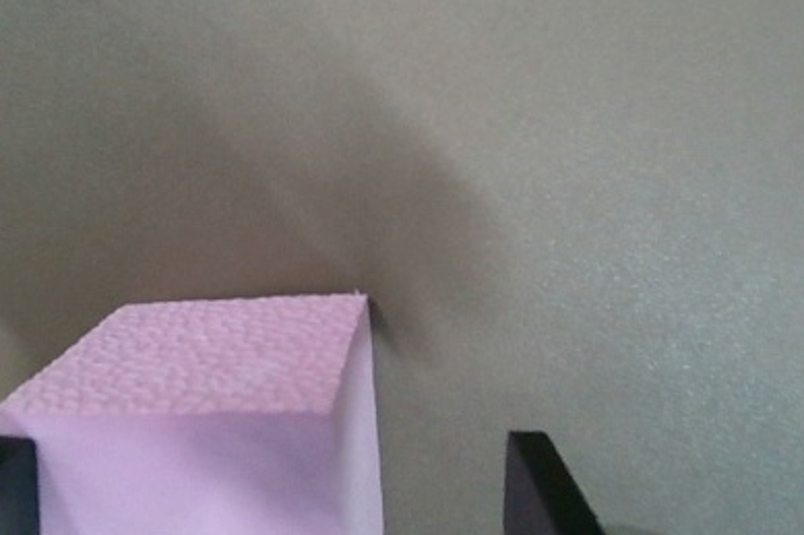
Question: Say the depth of the pink block at (203, 430).
(A) 0.067 meters (B) 0.135 meters (C) 0.096 meters (D) 0.192 meters
Answer: B

Question: Please report the left/right offset of the pink block at (203, 430) from the gripper. Give it in metres.
Answer: 0.010 meters left

Question: In the gripper's frame of reference, is the pink block at (203, 430) up or down from the jaws' axis, and how much?
(A) 0.021 meters up (B) 0.021 meters down
Answer: A

